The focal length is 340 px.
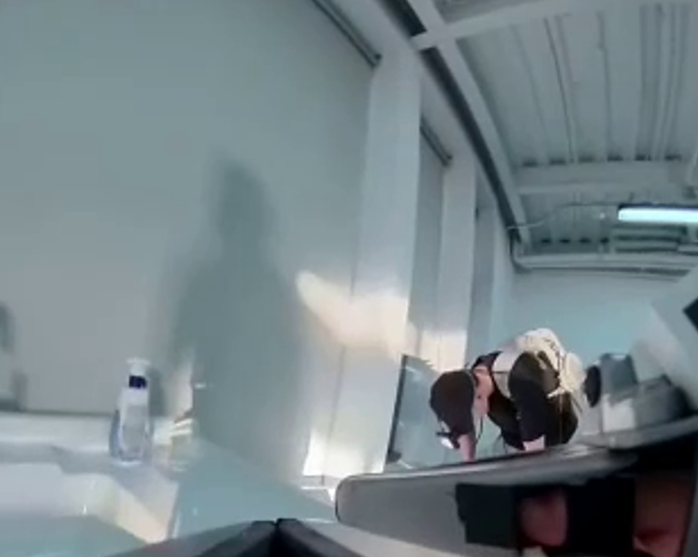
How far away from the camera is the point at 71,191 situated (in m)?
0.54

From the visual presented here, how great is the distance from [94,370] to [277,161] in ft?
2.61

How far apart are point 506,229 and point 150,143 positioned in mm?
3349

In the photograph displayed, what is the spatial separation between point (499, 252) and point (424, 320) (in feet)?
4.80

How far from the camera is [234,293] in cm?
87.6

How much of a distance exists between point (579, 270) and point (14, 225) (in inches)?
165.93

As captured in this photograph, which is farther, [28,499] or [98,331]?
[98,331]

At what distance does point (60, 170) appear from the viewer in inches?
20.69

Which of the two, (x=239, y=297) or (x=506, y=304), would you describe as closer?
(x=239, y=297)

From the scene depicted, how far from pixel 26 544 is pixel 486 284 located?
2.98m

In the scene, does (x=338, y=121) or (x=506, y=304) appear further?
(x=506, y=304)

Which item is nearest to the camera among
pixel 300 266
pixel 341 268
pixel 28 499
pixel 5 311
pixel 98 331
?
pixel 28 499

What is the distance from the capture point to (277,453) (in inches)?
37.87

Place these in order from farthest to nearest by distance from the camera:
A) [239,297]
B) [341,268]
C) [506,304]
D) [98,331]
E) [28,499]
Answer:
1. [506,304]
2. [341,268]
3. [239,297]
4. [98,331]
5. [28,499]

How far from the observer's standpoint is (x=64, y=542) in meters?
0.23

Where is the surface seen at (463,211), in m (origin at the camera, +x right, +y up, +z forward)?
(0.739, 0.442, 2.283)

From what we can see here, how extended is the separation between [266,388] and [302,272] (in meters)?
0.40

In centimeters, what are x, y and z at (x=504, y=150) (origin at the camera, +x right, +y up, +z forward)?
(109.9, 92.3, 243.3)

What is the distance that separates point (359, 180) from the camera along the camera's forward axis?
146.9 centimetres

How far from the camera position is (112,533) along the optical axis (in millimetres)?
261

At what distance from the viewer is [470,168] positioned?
2.37 m

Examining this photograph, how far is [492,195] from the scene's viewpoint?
286.5 cm

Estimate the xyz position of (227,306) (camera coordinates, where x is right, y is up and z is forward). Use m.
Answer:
(-0.313, -0.067, 0.851)
